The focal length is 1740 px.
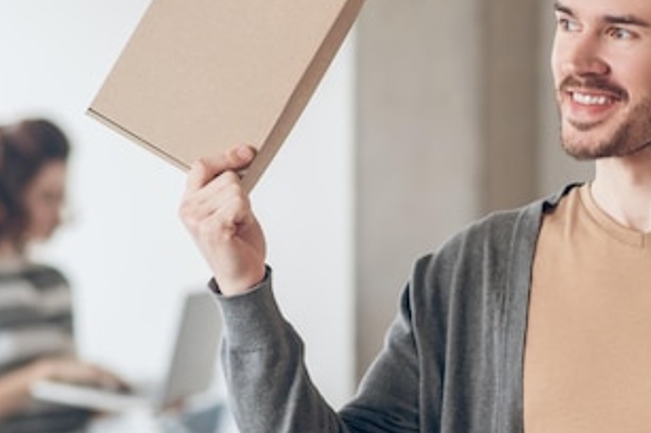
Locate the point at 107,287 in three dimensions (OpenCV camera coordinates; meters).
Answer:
(-0.57, 0.19, 4.58)

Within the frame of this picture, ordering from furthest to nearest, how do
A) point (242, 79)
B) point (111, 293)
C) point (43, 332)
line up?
point (111, 293), point (43, 332), point (242, 79)

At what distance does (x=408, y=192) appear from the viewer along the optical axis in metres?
3.90

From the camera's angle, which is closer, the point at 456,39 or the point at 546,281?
the point at 546,281

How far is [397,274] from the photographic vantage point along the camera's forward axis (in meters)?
3.94

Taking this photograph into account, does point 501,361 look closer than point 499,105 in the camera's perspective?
Yes

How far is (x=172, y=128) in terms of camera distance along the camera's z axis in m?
1.63

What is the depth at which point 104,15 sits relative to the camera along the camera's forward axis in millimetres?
4621

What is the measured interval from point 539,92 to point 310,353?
87 cm

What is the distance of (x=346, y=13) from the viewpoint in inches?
63.7

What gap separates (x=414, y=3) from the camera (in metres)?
3.90

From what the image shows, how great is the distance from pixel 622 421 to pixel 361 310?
2421 millimetres

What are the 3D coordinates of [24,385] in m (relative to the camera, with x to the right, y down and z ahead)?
(-0.62, 0.35, 3.59)

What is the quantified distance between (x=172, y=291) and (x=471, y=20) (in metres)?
1.18

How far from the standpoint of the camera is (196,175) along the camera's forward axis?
5.23 ft

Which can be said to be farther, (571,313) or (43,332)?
(43,332)

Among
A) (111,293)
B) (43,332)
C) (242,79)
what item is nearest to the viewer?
(242,79)

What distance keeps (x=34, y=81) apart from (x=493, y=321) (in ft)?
10.4

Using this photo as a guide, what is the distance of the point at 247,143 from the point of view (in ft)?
5.30

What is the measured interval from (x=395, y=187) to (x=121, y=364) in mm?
1043

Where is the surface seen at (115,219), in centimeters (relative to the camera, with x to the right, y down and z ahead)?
(-55, 1, 457)

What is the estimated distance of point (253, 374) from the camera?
5.24 feet

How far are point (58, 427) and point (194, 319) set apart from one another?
400mm
